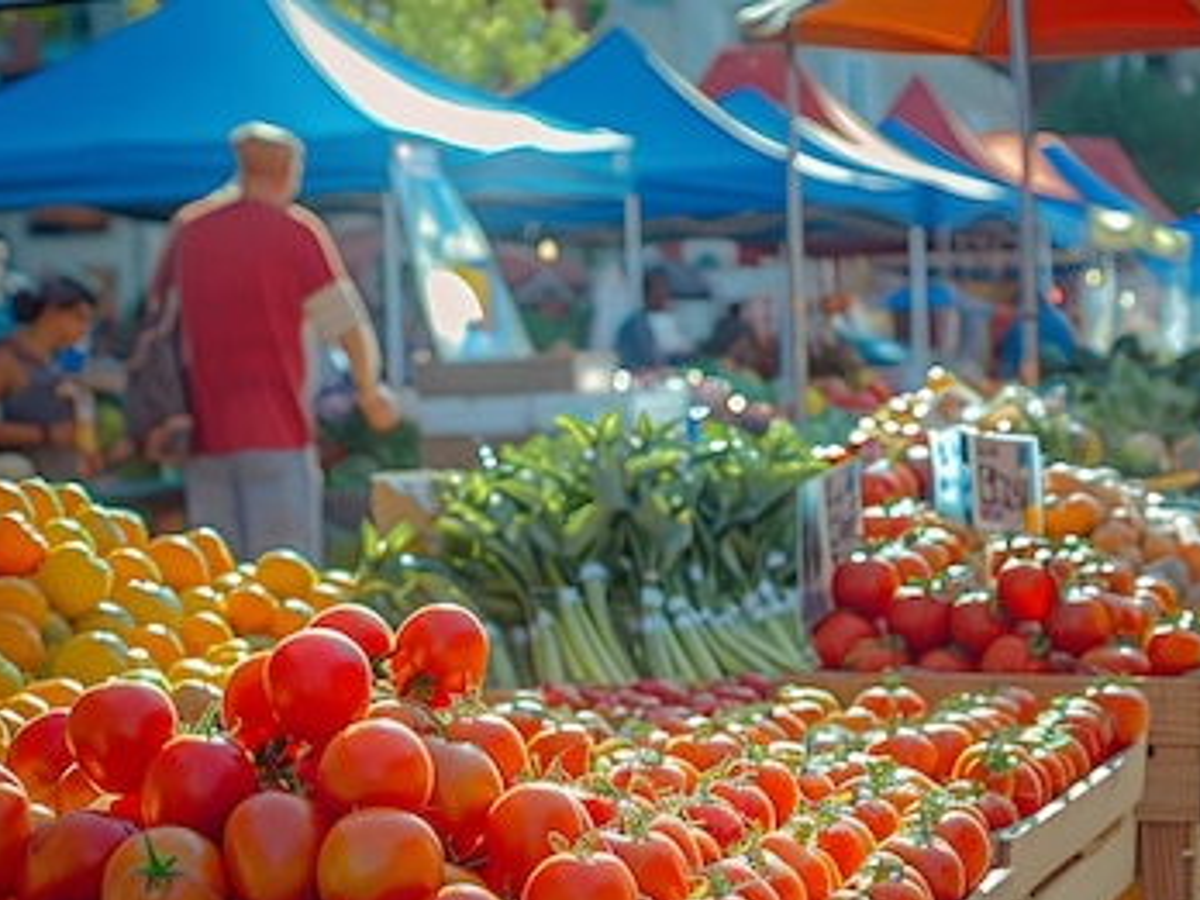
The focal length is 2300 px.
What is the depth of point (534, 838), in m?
2.47
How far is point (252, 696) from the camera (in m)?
2.54
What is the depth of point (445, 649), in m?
2.76
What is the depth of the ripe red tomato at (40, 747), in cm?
269.3
